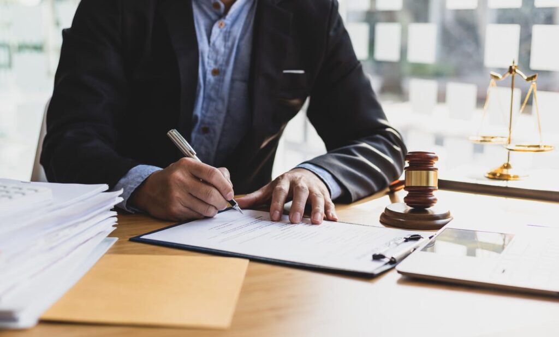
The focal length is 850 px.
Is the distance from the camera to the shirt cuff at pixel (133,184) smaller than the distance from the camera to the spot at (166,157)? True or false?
True.
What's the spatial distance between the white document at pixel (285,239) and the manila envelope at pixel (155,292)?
Roughly 220 mm.
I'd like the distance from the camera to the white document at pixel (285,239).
Maybe 1003 mm.
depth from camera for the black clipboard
I'd say 933 mm.
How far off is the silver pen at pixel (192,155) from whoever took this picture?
Looks like 1149 mm.
